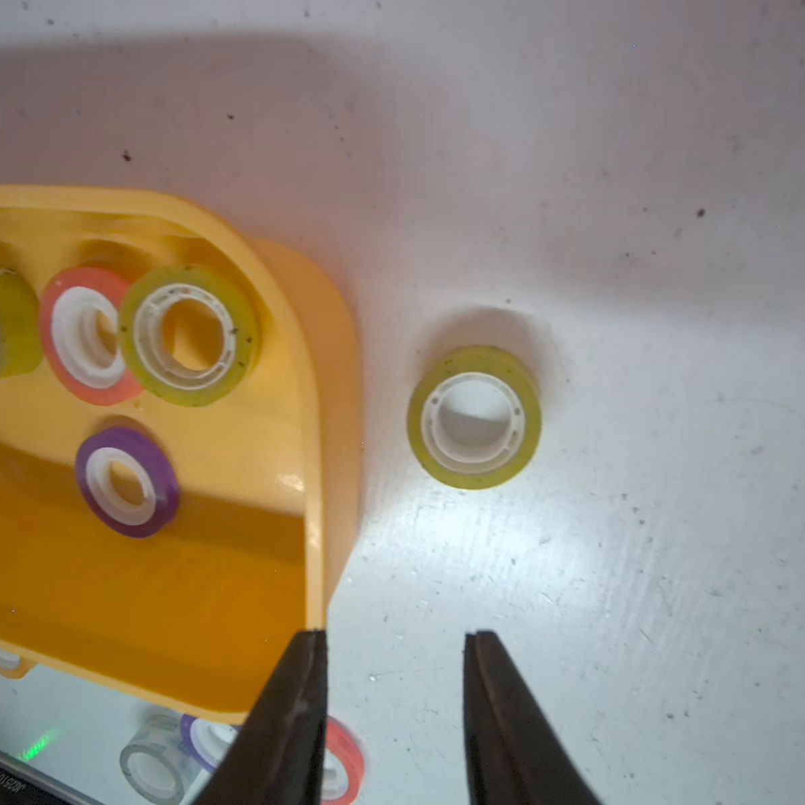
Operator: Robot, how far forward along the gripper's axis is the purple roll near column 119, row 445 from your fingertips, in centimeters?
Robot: 11.9
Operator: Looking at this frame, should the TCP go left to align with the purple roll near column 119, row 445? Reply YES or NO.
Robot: YES
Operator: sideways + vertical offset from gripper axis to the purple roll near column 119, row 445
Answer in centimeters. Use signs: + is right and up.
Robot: -13.8, -2.5
